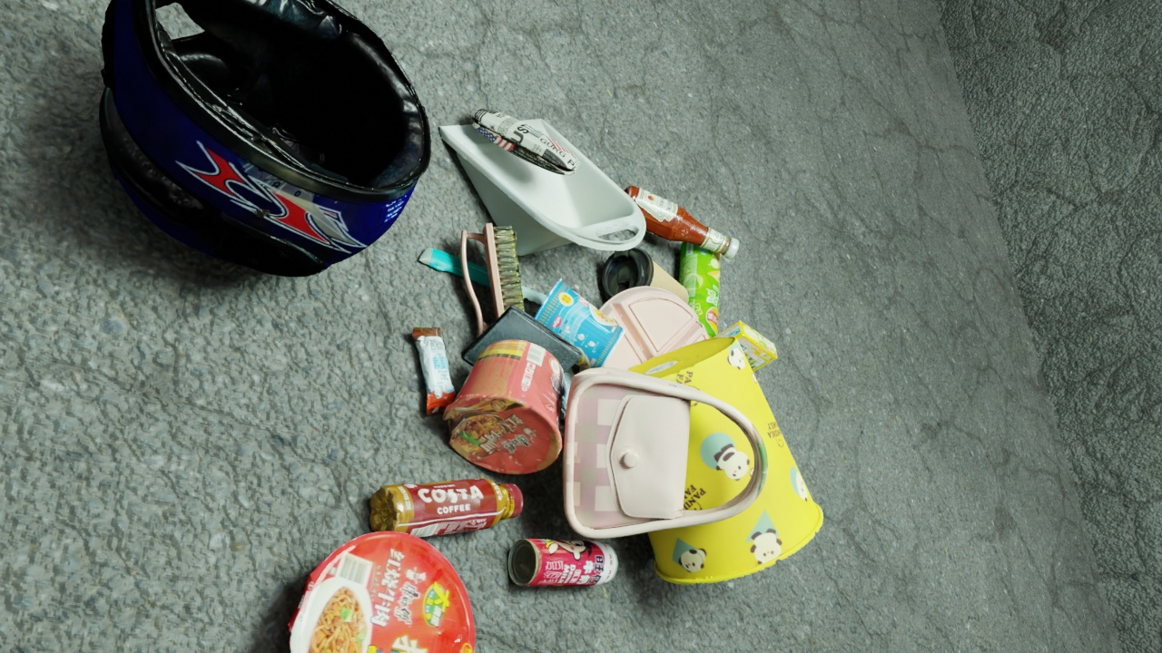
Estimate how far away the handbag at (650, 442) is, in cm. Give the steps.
Opposite edges: (562, 452), (765, 452)
Physical size ≈ 23.3 cm
Size in pixels = 765 - 562 = 203 px
Focal length ≈ 830 px
Depth = focal length × physical size / size in pixels = 830 × 23.3 / 203 = 95.3 cm
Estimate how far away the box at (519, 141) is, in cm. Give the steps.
Opposite edges: (473, 115), (576, 167)
Physical size ≈ 16.0 cm
Size in pixels = √((576 - 473)² + (167 - 115)²) = 115 px
Depth = focal length × physical size / size in pixels = 830 × 16.0 / 115 = 115.5 cm
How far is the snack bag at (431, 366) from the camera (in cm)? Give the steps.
Opposite edges: (423, 327), (439, 412)
Physical size ≈ 10.2 cm
Size in pixels = √((439 - 423)² + (412 - 327)²) = 86 px
Depth = focal length × physical size / size in pixels = 830 × 10.2 / 86 = 98.4 cm
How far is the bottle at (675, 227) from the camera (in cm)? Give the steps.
Opposite edges: (625, 192), (739, 243)
Physical size ≈ 20.1 cm
Size in pixels = √((739 - 625)² + (243 - 192)²) = 125 px
Depth = focal length × physical size / size in pixels = 830 × 20.1 / 125 = 133.5 cm
